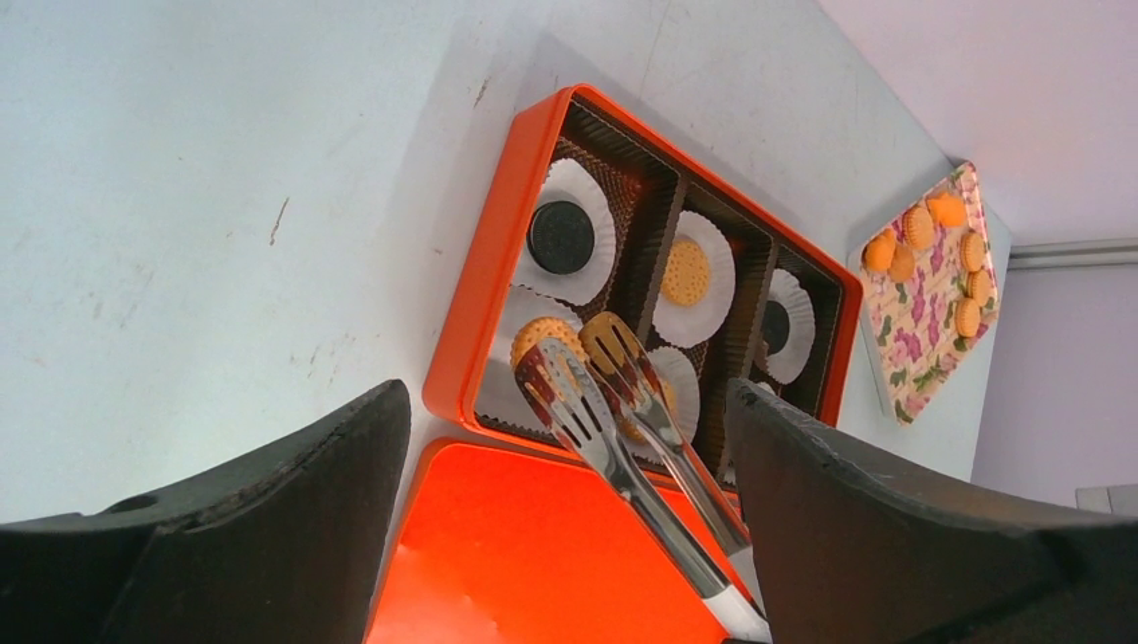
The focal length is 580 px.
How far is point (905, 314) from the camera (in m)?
0.628
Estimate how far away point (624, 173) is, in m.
0.391
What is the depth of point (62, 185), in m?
0.237
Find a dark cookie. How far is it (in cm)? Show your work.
Pixel: (561, 238)
Endpoints: (560, 201), (560, 274)
Span in the image = 274 − 201 = 73 px
Physical span ≈ 4.5 cm
Depth = focal length × physical span ÷ span in the image = 580 × 4.5 ÷ 73 = 35.8 cm
